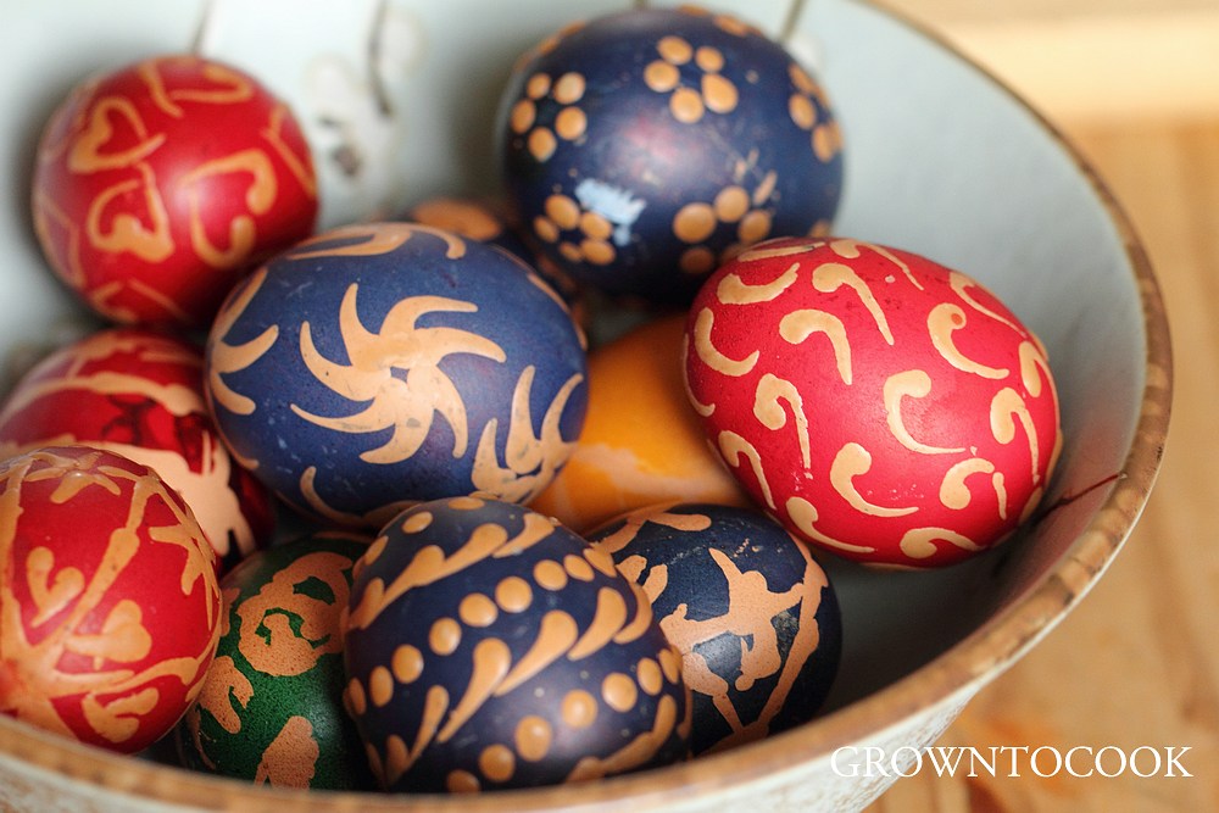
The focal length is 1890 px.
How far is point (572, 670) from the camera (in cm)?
24.2
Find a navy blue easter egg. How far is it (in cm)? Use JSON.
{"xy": [396, 373], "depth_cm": 27.4}
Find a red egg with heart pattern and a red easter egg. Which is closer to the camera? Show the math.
Red egg with heart pattern: at (168, 187), depth: about 30.7 cm
Red easter egg: at (872, 399), depth: about 26.7 cm
Comparison: 26.7 < 30.7
Answer: red easter egg
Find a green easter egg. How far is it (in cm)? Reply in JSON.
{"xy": [280, 672], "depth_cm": 26.7}
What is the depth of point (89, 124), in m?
0.310
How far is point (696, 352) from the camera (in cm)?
28.1
